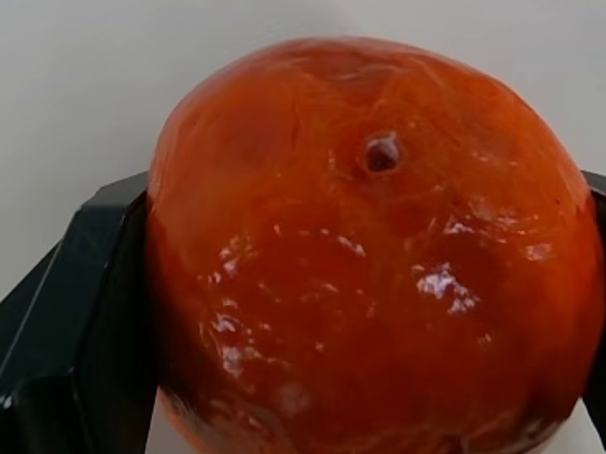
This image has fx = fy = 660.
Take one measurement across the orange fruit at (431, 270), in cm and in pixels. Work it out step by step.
Real size ≈ 5.0 cm
Edges: (153, 301), (601, 252)
Apparent size = √((601 - 153)² + (301 - 252)²) = 451 px
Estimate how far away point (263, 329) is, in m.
0.064
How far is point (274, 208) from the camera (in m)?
0.066
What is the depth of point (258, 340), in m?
0.065
